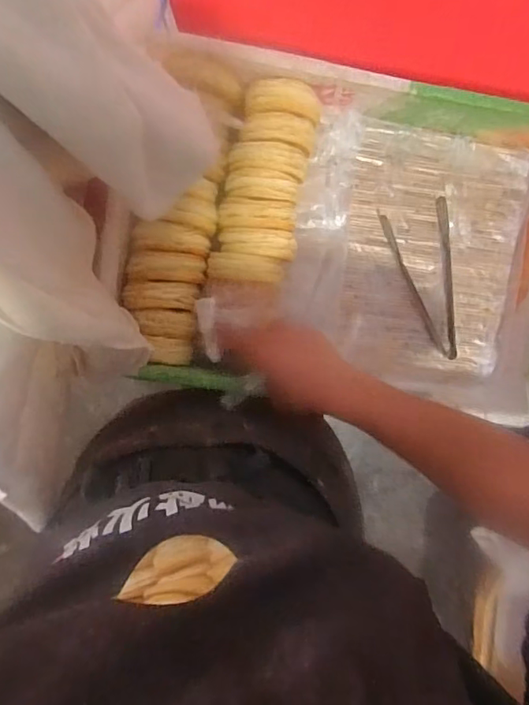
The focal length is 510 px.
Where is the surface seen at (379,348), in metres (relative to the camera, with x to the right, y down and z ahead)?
(0.176, -0.006, 0.762)

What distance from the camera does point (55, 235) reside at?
39.4 cm

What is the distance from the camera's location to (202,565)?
1.117 feet

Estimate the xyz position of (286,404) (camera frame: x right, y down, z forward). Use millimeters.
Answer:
(27, 58, 584)

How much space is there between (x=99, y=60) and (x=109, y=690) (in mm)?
334

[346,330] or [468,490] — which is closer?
[468,490]

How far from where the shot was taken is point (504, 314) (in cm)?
76.1

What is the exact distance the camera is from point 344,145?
71.9cm

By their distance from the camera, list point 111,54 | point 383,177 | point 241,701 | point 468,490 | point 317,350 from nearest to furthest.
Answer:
1. point 241,701
2. point 111,54
3. point 468,490
4. point 317,350
5. point 383,177

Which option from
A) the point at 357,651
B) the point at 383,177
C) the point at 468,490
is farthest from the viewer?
the point at 383,177

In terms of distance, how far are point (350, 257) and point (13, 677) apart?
24.64 inches

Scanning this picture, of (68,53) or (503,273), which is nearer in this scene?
(68,53)

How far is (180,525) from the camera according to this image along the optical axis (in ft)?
1.158

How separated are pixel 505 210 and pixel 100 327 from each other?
606 millimetres

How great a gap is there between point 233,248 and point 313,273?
0.137 m

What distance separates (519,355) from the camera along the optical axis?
28.22 inches

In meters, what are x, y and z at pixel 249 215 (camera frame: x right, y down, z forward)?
(-0.017, -0.174, 0.654)

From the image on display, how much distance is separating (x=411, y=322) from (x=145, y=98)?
1.717ft

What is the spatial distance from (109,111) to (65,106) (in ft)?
0.090

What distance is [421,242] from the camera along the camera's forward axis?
0.746 m

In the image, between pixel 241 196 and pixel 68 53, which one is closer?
pixel 68 53

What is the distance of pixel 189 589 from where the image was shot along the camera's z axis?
0.293 metres

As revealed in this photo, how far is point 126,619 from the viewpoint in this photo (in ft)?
0.909
